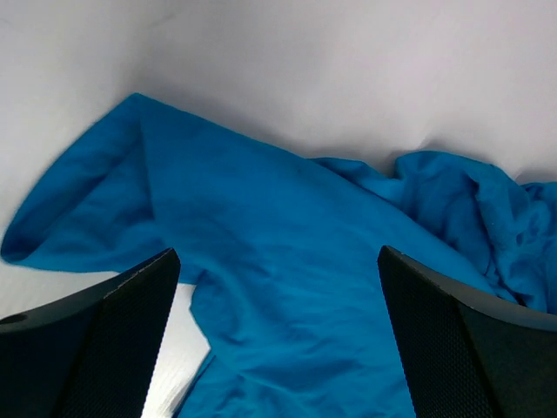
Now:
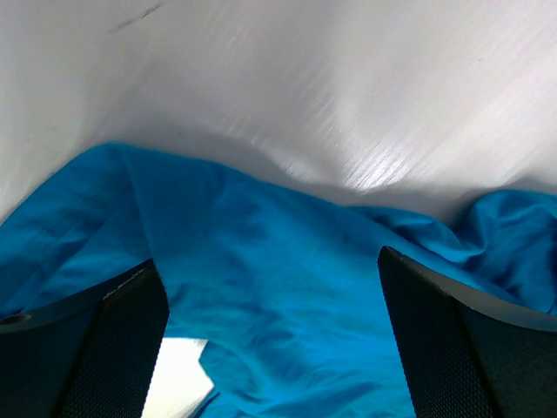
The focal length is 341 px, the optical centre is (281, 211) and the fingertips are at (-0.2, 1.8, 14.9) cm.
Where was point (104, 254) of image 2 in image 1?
[119, 186]
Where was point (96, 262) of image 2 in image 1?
[112, 194]
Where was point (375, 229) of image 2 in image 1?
[328, 175]
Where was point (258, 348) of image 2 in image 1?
[240, 283]
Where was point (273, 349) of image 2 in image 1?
[252, 282]
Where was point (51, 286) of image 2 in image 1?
[78, 212]
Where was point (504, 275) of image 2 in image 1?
[442, 231]
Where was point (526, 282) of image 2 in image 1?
[460, 237]
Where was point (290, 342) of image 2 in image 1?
[266, 281]
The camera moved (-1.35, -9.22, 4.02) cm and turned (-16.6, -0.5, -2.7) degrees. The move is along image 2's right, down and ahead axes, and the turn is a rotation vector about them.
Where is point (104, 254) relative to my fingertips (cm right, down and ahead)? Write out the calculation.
In image 1: (119, 186)
Lens distortion: small
Corrected for the turn = (119, 186) rotated by (16.6, 0.5, 2.7) degrees = (115, 74)
Parallax in y = 74 − 254 = -180 px
Pixels from centre = 74 − 211 = -137 px
Depth = (focal length × move down − pixels from centre × move ahead) ÷ parallax = (341 × (-9.22) − (-137) × 4.02) ÷ (-180) = (-3144.02 − (-550.74)) ÷ (-180) = -2593.28 ÷ (-180) = 14.4 cm
Right of the camera = (x − centre x) × depth ÷ focal length = (104 − 281) × 14.4 ÷ 341 = -7.5 cm
Down from the camera = (y − centre y) × depth ÷ focal length = (254 − 211) × 14.4 ÷ 341 = 1.8 cm
Offset = (right, down, depth) − fingertips = (-7.5, 1.8, 14.4) − (-0.2, 1.8, 14.9) = (-7.3, 0.0, -0.5) cm
Between the fingers? no
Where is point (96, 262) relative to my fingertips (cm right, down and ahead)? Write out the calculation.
In image 1: (112, 194)
Lens distortion: small
Corrected for the turn = (112, 194) rotated by (16.6, 0.5, 2.7) degrees = (109, 82)
Parallax in y = 82 − 262 = -180 px
Pixels from centre = 82 − 211 = -129 px
Depth = (focal length × move down − pixels from centre × move ahead) ÷ parallax = (341 × (-9.22) − (-129) × 4.02) ÷ (-180) = (-3144.02 − (-518.58)) ÷ (-180) = -2625.44 ÷ (-180) = 14.6 cm
Right of the camera = (x − centre x) × depth ÷ focal length = (96 − 281) × 14.6 ÷ 341 = -7.9 cm
Down from the camera = (y − centre y) × depth ÷ focal length = (262 − 211) × 14.6 ÷ 341 = 2.2 cm
Offset = (right, down, depth) − fingertips = (-7.9, 2.2, 14.6) − (-0.2, 1.8, 14.9) = (-7.7, 0.4, -0.3) cm
Between the fingers? no
